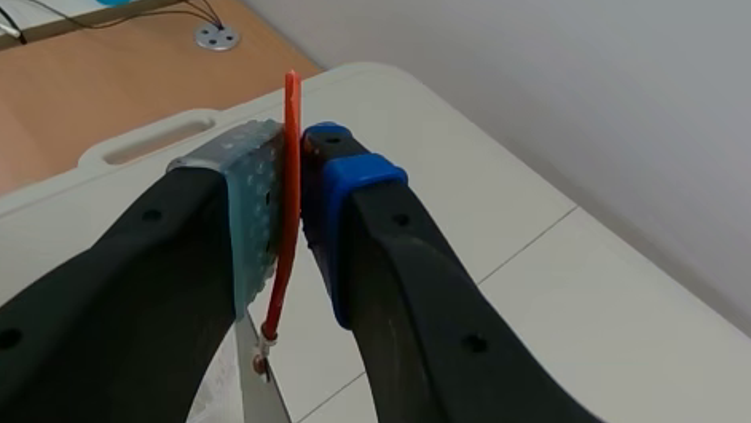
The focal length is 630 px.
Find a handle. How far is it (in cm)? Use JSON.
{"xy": [142, 142], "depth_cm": 54.9}
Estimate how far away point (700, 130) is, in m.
0.60
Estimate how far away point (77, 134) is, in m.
0.82
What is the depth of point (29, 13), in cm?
96.6
